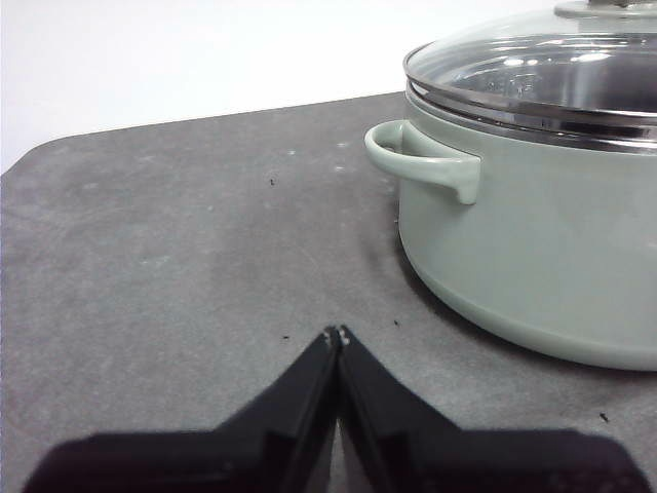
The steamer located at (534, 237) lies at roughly 8.5 inches from the camera.
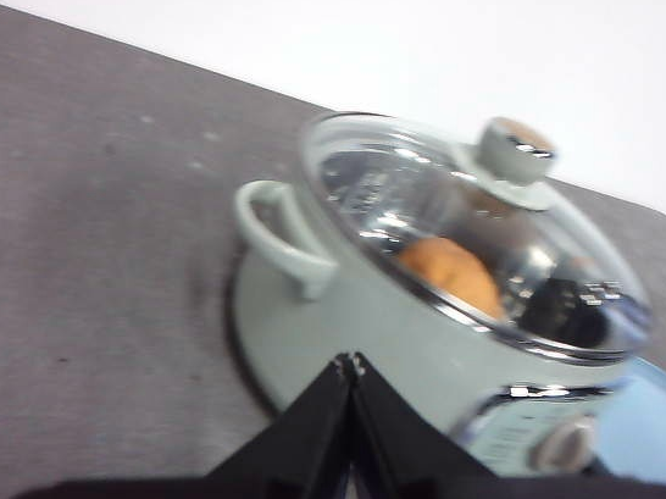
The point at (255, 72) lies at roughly 30.7 inches from the camera.
